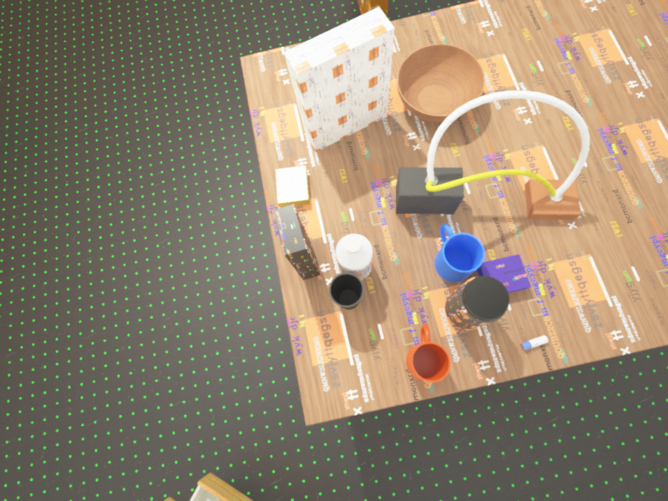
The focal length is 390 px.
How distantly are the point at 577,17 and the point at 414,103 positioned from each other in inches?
19.17

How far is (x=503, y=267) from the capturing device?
2.596ft

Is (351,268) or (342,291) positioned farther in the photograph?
(342,291)

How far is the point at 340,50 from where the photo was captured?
69.0 centimetres

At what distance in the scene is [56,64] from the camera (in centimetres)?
207.3

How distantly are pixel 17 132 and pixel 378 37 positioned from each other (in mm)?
2126

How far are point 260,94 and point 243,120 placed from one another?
3.119 ft

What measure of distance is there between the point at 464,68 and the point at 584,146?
0.351 meters

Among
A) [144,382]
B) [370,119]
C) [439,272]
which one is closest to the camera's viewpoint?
[439,272]

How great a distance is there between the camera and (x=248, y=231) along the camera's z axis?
5.629 feet

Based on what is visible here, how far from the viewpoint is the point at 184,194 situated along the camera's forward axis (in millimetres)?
1792

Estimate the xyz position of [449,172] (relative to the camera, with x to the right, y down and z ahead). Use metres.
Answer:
(0.235, -0.159, 0.785)

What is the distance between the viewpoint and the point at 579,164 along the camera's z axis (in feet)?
2.453

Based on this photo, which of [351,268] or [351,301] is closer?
[351,268]

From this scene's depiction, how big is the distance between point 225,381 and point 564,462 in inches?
50.53

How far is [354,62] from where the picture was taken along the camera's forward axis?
72.4cm

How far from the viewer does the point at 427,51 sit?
3.011ft

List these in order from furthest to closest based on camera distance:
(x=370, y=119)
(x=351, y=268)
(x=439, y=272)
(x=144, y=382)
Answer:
(x=144, y=382), (x=370, y=119), (x=439, y=272), (x=351, y=268)

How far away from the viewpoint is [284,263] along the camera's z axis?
2.828 ft

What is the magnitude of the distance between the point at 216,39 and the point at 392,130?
156.9cm

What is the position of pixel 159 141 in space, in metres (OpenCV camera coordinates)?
(-0.854, -0.532, 1.885)

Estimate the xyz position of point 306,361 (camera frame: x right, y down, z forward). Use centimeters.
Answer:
(-5.8, 22.9, 79.9)

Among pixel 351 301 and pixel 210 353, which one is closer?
pixel 351 301
